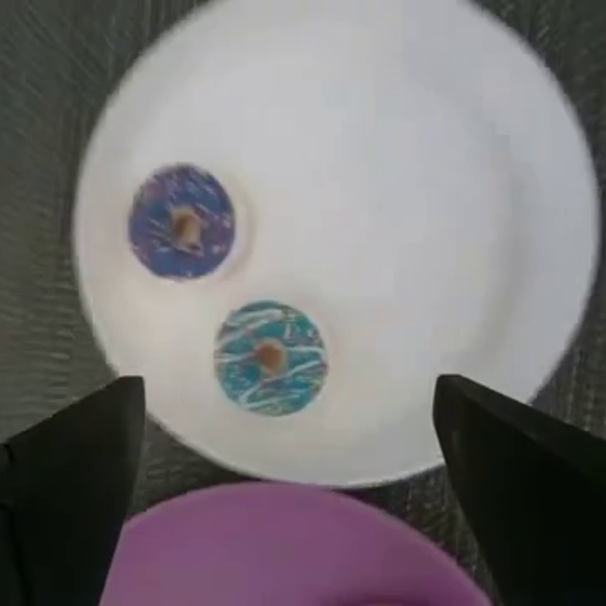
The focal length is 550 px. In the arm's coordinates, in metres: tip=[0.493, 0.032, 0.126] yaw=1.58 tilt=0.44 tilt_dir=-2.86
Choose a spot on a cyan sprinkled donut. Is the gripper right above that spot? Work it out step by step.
Cyan sprinkled donut: pixel (268, 345)
Spot straight below the gripper: (306, 378)
Error right in the picture ≈ -0.014 m
Error up in the picture ≈ 0.012 m
Picture right, in the arm's axes = (cos(yaw), sin(yaw)) = (cos(1.58), sin(1.58)) = (-0.009, 1.000)
Picture up, in the arm's axes = (-sin(yaw), cos(yaw)) = (-1.000, -0.009)
Move = error right × picture right + error up × picture up = -0.014 × (-0.009, 1.000) + 0.012 × (-1.000, -0.009) = (-0.012, -0.014) m
Target = tip + move = (0.493, 0.032) + (-0.012, -0.014) = (0.481, 0.018) m
Length of the move = √((-0.012)² + (-0.014)²) = 0.018 m
Lined up (within 0.02 m)? 0.018 < 0.02, so yes
